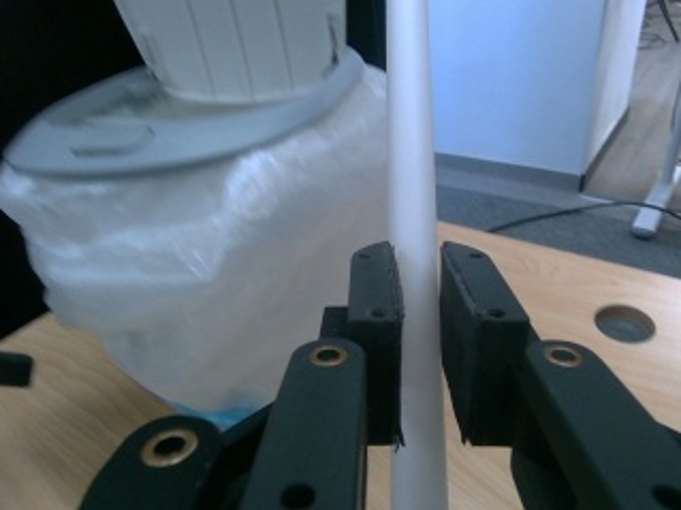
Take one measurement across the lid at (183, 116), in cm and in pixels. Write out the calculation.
True size ≈ 18.0 cm
Opposite edges: (21, 131), (338, 102)
Size in pixels = √((338 - 21)² + (131 - 102)²) = 318 px
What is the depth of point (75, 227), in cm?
21.5
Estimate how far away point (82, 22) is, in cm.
110.5
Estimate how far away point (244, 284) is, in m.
0.22
